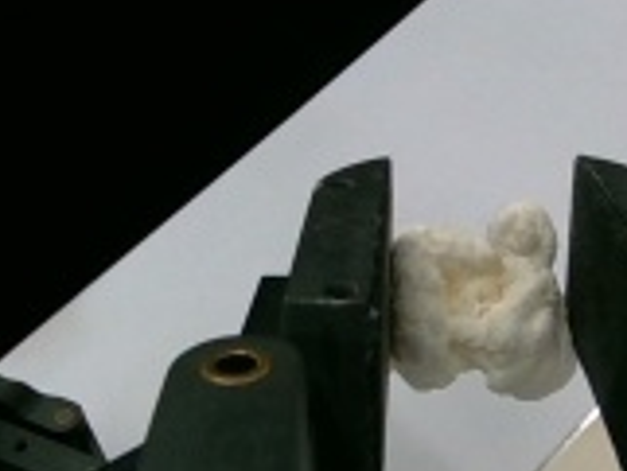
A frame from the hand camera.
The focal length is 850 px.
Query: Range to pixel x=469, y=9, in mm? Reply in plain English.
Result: Depth: 496 mm.
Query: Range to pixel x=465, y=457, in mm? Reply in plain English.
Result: Depth: 276 mm.
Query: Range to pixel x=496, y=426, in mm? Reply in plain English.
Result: Depth: 276 mm.
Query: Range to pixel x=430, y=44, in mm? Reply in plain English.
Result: Depth: 493 mm.
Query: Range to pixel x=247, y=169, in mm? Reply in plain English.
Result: Depth: 522 mm.
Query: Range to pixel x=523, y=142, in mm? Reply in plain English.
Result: Depth: 372 mm.
